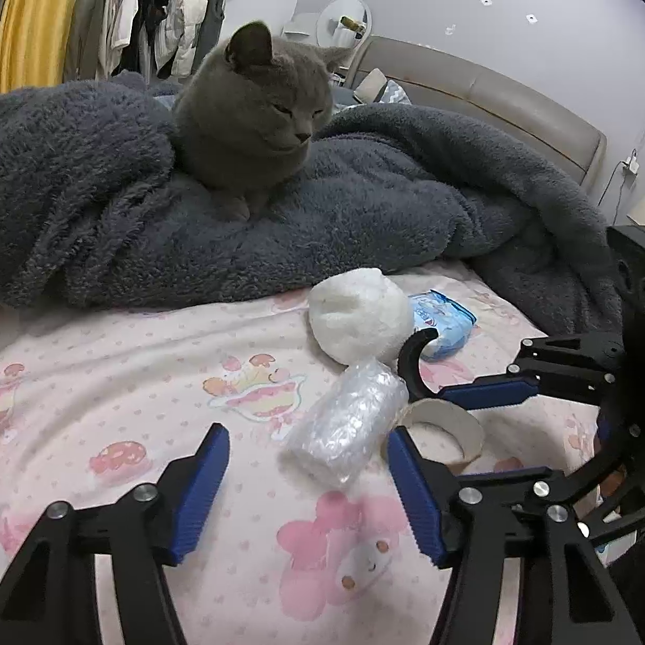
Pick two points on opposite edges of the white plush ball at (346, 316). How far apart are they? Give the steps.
Real size ≈ 6.6 cm
Edge pixels: (309, 318), (413, 314)
Apparent size = √((413 - 309)² + (318 - 314)²) = 104 px
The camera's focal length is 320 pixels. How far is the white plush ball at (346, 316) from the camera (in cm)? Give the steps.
Distance from the camera = focal length × real size / apparent size = 320 × 6.6 / 104 = 20.3 cm
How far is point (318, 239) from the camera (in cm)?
23.0
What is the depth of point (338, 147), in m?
0.286
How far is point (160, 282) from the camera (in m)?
0.186
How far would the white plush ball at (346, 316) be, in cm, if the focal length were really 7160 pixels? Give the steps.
Distance from the camera = focal length × real size / apparent size = 7160 × 6.6 / 104 = 454.4 cm
